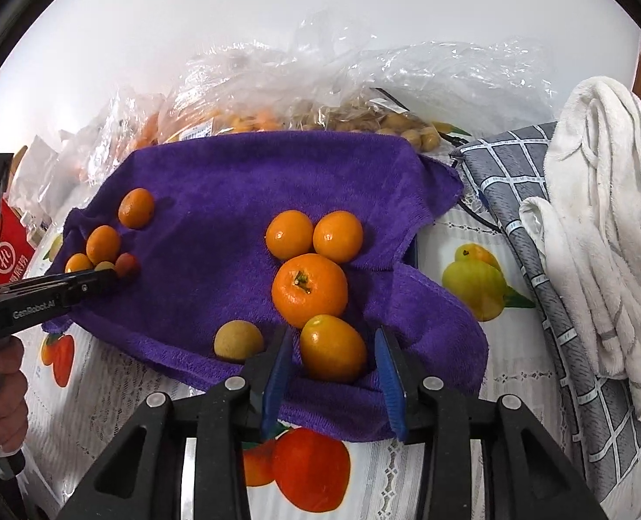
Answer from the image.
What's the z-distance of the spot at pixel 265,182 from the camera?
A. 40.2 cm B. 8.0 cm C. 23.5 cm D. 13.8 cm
C.
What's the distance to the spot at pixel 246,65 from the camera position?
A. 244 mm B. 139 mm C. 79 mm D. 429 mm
A.
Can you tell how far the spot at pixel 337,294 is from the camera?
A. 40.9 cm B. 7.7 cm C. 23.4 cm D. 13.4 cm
D.
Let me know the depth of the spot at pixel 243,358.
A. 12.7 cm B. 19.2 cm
A.
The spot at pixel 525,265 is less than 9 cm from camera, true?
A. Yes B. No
B.
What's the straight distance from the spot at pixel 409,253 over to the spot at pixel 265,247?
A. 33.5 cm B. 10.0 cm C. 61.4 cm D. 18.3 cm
B.
